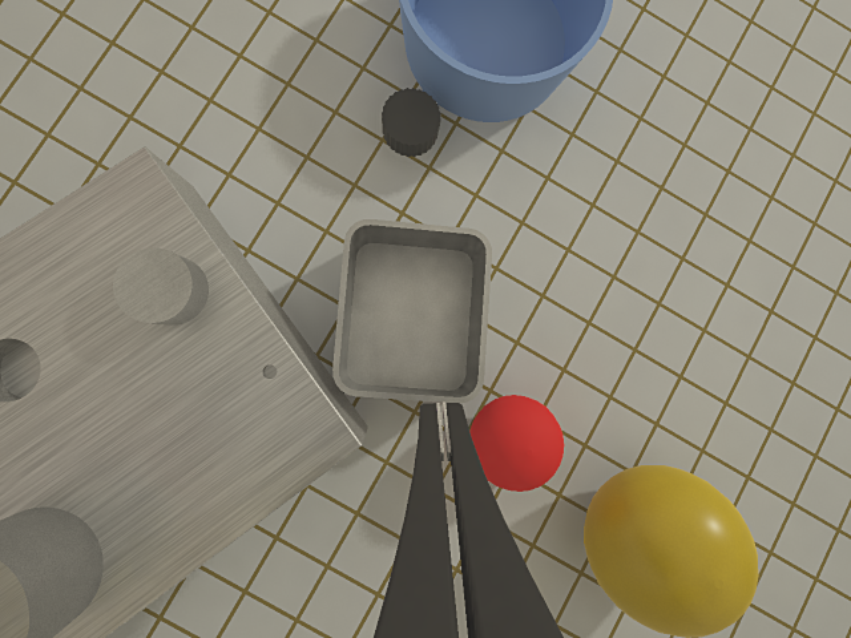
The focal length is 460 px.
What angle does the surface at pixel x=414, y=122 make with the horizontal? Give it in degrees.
0
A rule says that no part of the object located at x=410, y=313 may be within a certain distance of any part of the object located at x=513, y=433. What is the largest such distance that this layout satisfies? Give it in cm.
0.9
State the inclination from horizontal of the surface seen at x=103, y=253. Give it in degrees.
0
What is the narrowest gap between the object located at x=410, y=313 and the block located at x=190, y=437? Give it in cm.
0.4
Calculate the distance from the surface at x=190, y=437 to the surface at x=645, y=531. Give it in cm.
18.1
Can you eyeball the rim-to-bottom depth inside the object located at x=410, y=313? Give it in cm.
3.3
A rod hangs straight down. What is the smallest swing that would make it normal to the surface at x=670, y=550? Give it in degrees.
34
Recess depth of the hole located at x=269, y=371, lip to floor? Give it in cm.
0.3
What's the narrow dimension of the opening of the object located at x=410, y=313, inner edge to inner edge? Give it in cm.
6.0
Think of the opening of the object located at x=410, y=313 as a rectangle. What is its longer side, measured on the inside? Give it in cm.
7.1
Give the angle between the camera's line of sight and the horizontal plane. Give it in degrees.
84
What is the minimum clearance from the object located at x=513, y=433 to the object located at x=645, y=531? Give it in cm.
2.2
